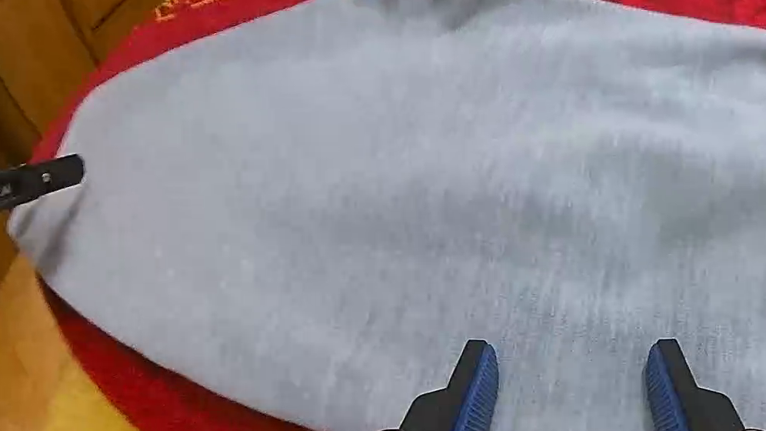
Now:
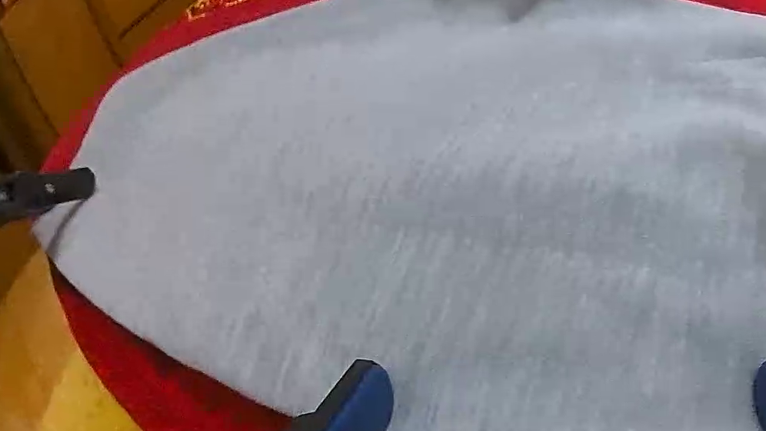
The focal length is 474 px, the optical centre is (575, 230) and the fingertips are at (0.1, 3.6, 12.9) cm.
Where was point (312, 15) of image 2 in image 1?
[272, 21]
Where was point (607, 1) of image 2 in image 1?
[541, 10]
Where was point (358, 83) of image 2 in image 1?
[310, 96]
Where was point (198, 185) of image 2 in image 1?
[173, 196]
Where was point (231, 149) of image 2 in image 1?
[201, 160]
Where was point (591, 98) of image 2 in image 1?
[517, 109]
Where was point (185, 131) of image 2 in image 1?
[159, 139]
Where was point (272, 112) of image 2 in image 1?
[237, 122]
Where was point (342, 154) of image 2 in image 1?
[298, 165]
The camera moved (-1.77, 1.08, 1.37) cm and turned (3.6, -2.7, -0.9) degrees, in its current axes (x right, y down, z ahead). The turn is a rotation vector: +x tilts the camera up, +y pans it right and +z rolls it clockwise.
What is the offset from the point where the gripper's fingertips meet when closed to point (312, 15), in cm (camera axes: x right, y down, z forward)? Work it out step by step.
Match in image 1: (272, 21)
Lens distortion: too large to triangulate
Depth by eye ≈ 20.6 cm
Right of the camera ≈ -14.1 cm
Down from the camera ≈ -11.5 cm
From the fingertips = (right, down, depth) − fingertips = (-14.1, -11.5, 20.6) − (0.1, 3.6, 12.9) = (-14.2, -15.1, 7.7) cm
If I closed now, would that point be between the fingertips? no
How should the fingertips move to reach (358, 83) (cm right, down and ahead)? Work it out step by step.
Match in image 1: (310, 96)
Lens distortion: too large to triangulate
Depth by eye ≈ 17.5 cm
Right of the camera ≈ -9.0 cm
Down from the camera ≈ -6.1 cm
From the fingertips = (right, down, depth) − fingertips = (-9.0, -6.1, 17.5) − (0.1, 3.6, 12.9) = (-9.1, -9.7, 4.6) cm
If I closed now, would that point be between the fingertips? no
